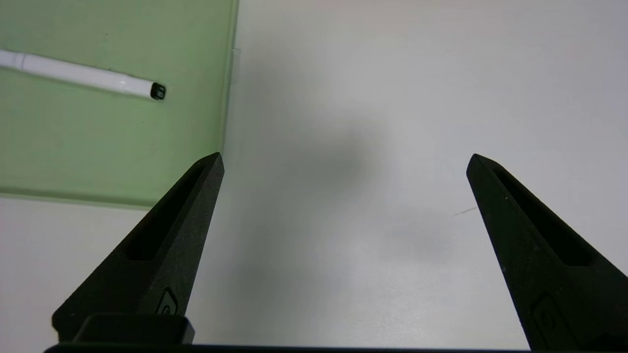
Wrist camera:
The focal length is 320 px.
The z-distance from the camera to pixel <176, 152> is 26.5 cm.
Pixel <545, 25> is at a depth of 25.7 cm.
Pixel <177, 43> has a depth from the camera of 26.9 cm.
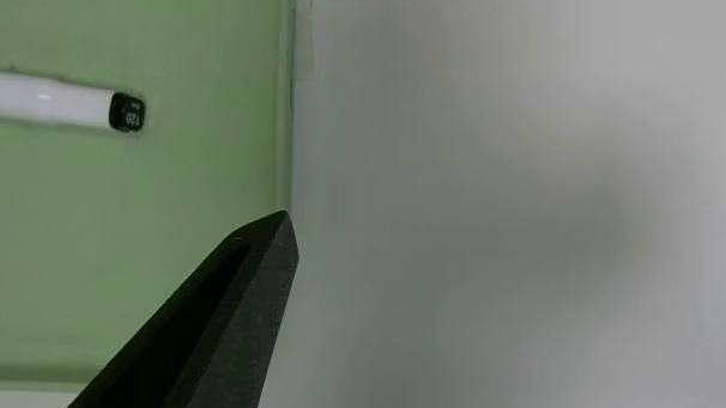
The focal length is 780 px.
The z-distance from the camera to pixel <533, 84> is 26.7 cm.
Pixel <604, 255> is at a depth of 25.3 cm.
Pixel <279, 382> has a depth from the camera of 28.0 cm.
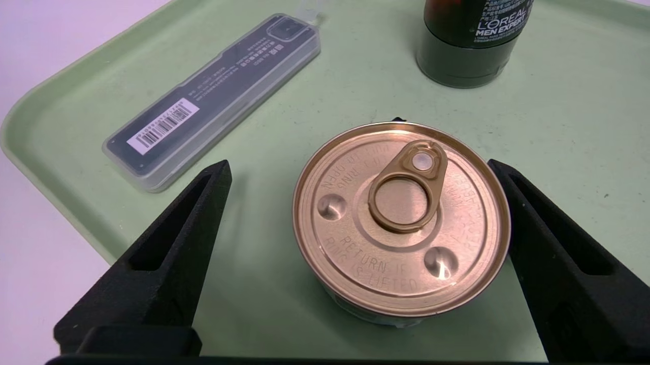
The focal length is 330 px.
The z-distance from the camera to pixel <260, 242> is 13.9 cm.
Pixel <514, 116> is at a depth of 16.3 cm.
Pixel <233, 114> has a depth from the camera of 16.3 cm.
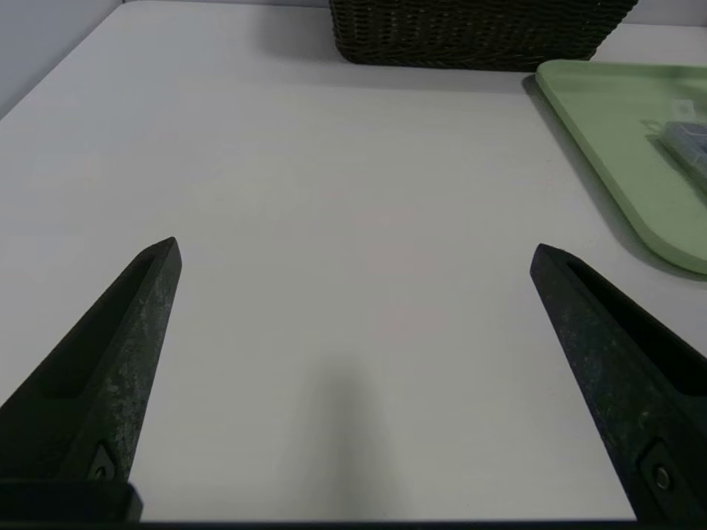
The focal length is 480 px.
The z-distance from the camera to pixel <23, 279> is 22.9 cm.
Pixel <611, 165> is at a depth of 34.1 cm.
Pixel <592, 394> has a depth from the camera of 10.1 cm.
